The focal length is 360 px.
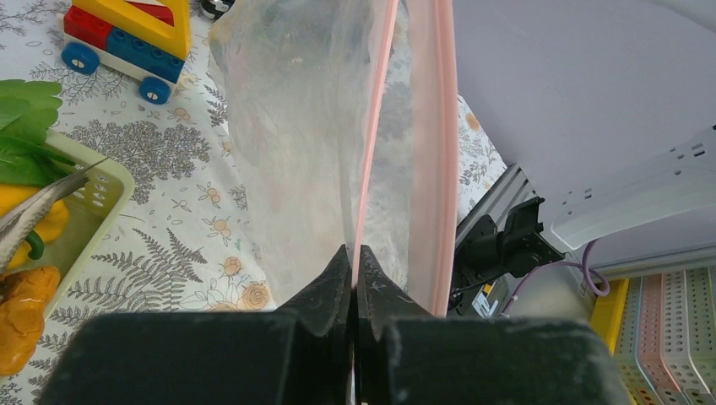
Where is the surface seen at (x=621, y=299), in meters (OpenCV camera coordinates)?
(0.531, 0.190, 0.727)

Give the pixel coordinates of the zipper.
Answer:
(369, 152)

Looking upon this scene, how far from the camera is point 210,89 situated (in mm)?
422

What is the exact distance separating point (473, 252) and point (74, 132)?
510 millimetres

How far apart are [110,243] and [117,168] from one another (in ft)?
0.30

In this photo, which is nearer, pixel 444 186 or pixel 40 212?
pixel 444 186

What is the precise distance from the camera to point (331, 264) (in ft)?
0.38

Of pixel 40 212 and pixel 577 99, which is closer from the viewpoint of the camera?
pixel 40 212

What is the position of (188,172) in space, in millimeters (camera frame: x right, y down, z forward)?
(-177, -35, 375)

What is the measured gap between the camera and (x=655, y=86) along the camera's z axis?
1.967 feet

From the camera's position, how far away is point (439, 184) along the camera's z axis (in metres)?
0.09

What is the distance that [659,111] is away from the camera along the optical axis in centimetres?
61.3

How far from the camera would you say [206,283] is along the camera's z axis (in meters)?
0.35

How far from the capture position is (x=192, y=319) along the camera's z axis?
33mm

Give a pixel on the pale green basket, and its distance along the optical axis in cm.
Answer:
(114, 181), 26.3 cm

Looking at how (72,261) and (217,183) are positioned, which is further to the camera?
(217,183)

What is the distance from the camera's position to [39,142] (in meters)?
0.24

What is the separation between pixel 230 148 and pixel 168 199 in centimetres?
9.1

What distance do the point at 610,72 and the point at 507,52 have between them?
0.599 ft
